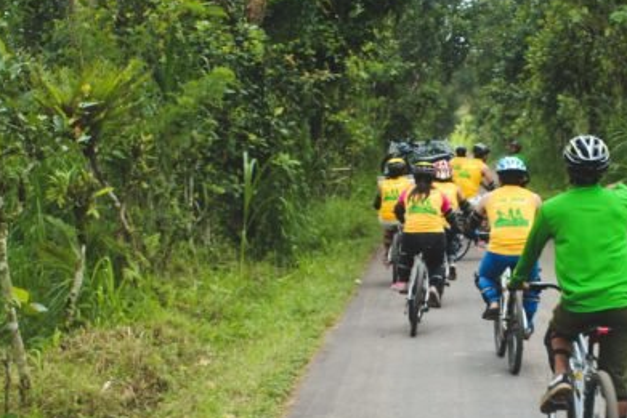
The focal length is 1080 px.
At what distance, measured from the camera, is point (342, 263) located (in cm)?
1588

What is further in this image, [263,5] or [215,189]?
[263,5]

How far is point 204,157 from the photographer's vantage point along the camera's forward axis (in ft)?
44.0

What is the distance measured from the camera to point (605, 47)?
19.9m

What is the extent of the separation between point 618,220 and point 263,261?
9063 millimetres

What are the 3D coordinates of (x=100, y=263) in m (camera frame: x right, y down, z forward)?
(-1.95, 0.51, 10.17)

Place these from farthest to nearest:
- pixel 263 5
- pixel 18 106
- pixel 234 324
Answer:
1. pixel 263 5
2. pixel 234 324
3. pixel 18 106

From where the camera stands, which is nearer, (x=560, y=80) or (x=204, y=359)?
(x=204, y=359)

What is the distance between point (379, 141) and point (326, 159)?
39.0 ft

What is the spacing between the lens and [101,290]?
382 inches

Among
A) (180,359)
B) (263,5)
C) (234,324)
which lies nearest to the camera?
(180,359)

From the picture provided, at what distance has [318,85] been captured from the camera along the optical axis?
18.1m

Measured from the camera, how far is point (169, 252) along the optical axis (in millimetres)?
11648

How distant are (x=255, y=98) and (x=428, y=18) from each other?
21.8 m

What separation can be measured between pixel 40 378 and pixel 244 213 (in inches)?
263

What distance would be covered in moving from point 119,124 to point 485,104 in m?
37.3

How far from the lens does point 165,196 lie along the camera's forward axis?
11.6 metres

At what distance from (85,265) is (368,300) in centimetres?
425

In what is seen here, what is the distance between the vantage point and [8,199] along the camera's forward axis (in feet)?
24.8

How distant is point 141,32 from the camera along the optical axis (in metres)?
11.2

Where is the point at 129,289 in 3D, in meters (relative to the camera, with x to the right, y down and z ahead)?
(-1.72, 0.76, 10.33)

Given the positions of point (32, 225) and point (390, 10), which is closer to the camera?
point (32, 225)

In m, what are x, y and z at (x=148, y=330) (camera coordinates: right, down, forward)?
(-1.38, 1.03, 9.24)
